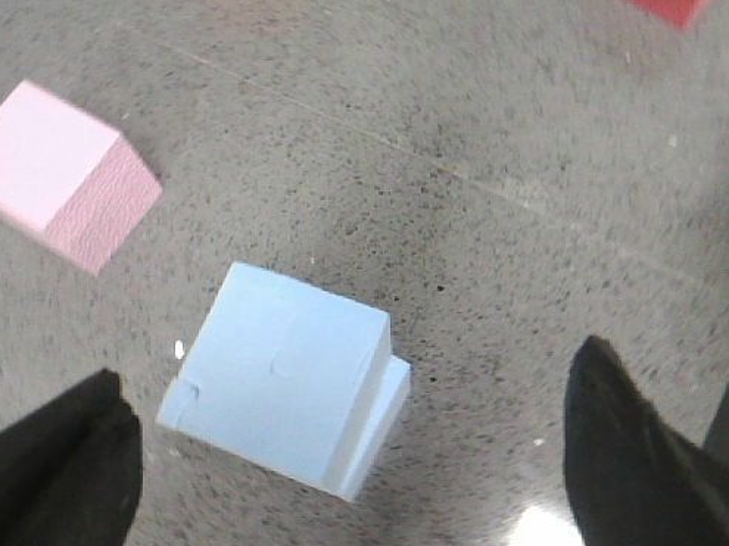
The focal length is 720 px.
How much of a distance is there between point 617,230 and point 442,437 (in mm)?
141

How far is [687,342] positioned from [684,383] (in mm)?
21

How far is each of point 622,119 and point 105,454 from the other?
364mm

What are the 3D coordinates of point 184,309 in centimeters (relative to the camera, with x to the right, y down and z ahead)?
(-9.3, 1.9, 37.3)

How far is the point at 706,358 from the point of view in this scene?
0.348 m

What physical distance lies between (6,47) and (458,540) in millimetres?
381

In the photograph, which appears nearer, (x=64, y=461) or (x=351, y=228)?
(x=64, y=461)

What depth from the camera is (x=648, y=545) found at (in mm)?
87

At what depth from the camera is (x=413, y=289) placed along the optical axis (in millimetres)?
369

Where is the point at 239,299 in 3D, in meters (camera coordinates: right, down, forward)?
(-0.043, 0.009, 0.246)

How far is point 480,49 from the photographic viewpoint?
0.418m

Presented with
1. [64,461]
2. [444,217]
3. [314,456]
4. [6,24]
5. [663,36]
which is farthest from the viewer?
[6,24]

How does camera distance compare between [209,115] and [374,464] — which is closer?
[374,464]

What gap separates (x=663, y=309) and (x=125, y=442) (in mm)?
314

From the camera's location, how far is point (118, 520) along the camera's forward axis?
0.325 feet

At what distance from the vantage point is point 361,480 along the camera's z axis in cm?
33.1

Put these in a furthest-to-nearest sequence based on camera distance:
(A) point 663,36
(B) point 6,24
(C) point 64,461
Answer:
(B) point 6,24, (A) point 663,36, (C) point 64,461

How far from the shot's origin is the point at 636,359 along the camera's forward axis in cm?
35.0

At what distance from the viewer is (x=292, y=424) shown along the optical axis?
0.231m

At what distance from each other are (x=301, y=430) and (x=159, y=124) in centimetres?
24.7

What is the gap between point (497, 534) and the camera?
32.6 cm

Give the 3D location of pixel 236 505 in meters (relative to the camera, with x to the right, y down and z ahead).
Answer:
(-0.059, 0.108, 0.337)

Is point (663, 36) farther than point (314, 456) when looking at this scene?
Yes
